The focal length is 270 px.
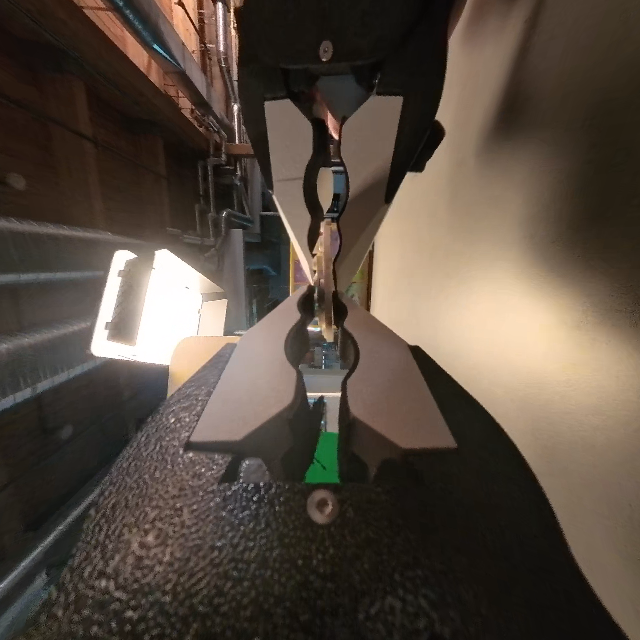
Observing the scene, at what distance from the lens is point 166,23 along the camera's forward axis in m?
2.823

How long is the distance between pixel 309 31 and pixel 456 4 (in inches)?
2.63

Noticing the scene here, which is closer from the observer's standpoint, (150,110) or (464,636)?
(464,636)

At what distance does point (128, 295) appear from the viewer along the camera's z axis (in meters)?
0.484

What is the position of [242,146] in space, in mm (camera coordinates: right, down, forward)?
(-1342, -3004, 4648)

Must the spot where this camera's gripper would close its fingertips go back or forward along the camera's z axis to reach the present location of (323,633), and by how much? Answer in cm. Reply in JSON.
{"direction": "back", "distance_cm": 11.5}

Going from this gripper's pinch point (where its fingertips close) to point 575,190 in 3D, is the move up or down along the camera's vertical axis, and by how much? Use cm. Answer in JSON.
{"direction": "up", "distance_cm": 2.5}

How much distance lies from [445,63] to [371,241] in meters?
0.072

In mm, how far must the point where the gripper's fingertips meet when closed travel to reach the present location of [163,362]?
490

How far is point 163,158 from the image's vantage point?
372.4 centimetres

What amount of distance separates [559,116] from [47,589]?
3.279m

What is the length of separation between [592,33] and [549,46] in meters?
0.020

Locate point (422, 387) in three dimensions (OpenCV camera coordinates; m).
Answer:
(0.030, 0.020, 0.079)

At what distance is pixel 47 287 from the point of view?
98.37 inches

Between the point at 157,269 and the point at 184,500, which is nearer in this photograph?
the point at 184,500

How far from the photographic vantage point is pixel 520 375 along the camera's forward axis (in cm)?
10.5

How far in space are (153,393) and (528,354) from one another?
4.356 meters

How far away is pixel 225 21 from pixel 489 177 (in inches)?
270.93

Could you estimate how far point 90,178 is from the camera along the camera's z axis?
8.596 feet

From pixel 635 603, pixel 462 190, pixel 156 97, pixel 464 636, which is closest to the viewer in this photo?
pixel 464 636

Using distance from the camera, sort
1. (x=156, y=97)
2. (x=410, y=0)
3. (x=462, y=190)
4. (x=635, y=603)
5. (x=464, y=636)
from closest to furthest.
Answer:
1. (x=464, y=636)
2. (x=635, y=603)
3. (x=410, y=0)
4. (x=462, y=190)
5. (x=156, y=97)

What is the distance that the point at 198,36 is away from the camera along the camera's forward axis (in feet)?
14.005

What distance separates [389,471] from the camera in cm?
5.8

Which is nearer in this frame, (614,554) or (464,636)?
(464,636)

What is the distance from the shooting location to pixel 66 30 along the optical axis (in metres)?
2.129

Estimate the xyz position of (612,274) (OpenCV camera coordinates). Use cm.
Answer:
(7.9, -1.2, 7.2)

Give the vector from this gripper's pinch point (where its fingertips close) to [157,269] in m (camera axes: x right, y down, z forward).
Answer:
(-0.305, -0.080, 0.350)
